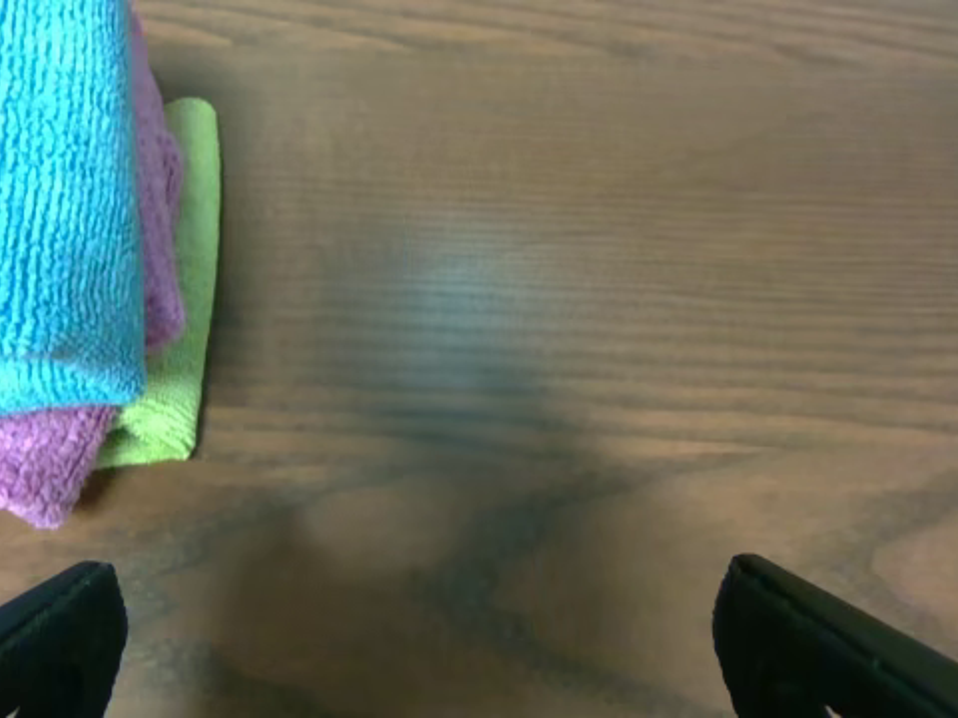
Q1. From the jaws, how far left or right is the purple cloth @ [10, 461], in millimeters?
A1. 86 millimeters left, roughly.

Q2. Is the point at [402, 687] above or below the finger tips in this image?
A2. The point at [402, 687] appears below the finger tips in the image.

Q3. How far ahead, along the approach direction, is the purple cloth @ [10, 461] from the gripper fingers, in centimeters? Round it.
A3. 5 centimeters from the fingertips.

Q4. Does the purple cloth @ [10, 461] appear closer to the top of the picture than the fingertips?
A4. Yes.

